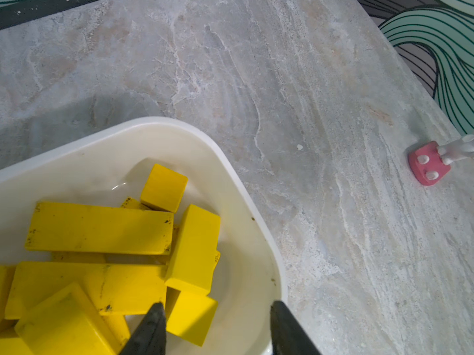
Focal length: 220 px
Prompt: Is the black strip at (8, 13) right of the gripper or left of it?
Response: Left.

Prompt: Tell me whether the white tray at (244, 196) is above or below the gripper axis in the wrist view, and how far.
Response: Up: 10 mm.

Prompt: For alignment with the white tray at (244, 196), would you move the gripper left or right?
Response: Right.

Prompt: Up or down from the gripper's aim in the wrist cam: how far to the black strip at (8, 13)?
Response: Up: 129 mm.

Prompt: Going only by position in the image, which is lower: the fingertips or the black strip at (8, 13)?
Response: The fingertips.

